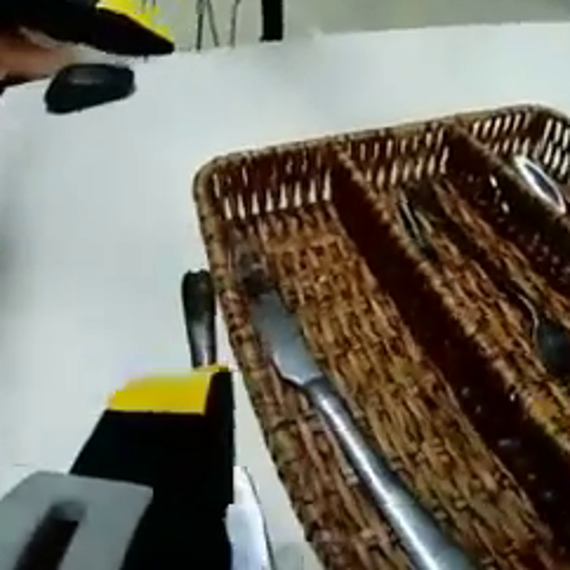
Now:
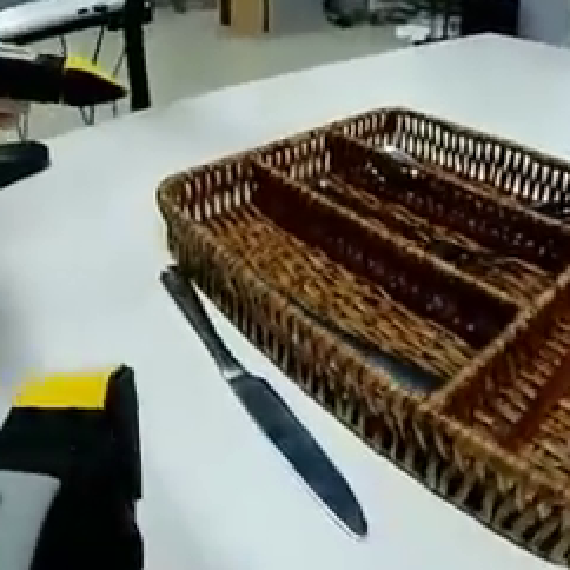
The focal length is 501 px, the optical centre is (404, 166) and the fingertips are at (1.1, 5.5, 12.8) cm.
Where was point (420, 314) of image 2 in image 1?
[487, 444]
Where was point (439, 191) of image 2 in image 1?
[569, 252]
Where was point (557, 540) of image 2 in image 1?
out of view
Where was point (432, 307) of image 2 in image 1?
[503, 444]
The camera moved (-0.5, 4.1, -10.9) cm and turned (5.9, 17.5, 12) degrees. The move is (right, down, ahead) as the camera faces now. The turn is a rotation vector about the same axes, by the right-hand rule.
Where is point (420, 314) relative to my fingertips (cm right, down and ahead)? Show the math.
In image 1: (487, 444)
Lens distortion: too large to triangulate
Estimated depth ≈ 28.2 cm
Right of the camera ≈ 0.9 cm
Down from the camera ≈ 8.6 cm
From the fingertips = (right, down, depth) - fingertips = (0.9, 8.6, 28.2) - (1.1, 5.5, 12.8) = (-0.2, 3.1, 15.4) cm
Between the fingers? no
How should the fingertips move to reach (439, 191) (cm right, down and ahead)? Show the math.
In image 1: (569, 252)
Lens distortion: small
Corrected for the turn = (569, 252) rotated by (-5.9, -17.5, -12) degrees = (432, 280)
Disparity in y = 280 - 191 = 89 px
Pixels from centre = 280 - 166 = 114 px
Depth = (focal length × move down - pixels from centre × move ahead) / disparity = (501 × 4.1 - 114 × (-10.9)) / 89 = (2054.1 - (-1242.6)) / 89 = 3296.7 / 89 = 37.0 cm
Right of the camera = (x - centre x) × depth / focal length = (439 - 404) × 37.0 / 501 = 2.6 cm
Down from the camera = (y - centre y) × depth / focal length = (191 - 166) × 37.0 / 501 = 1.8 cm
From the fingertips = (right, down, depth) - fingertips = (2.6, 1.8, 37.0) - (1.1, 5.5, 12.8) = (1.5, -3.7, 24.2) cm
Between the fingers? no
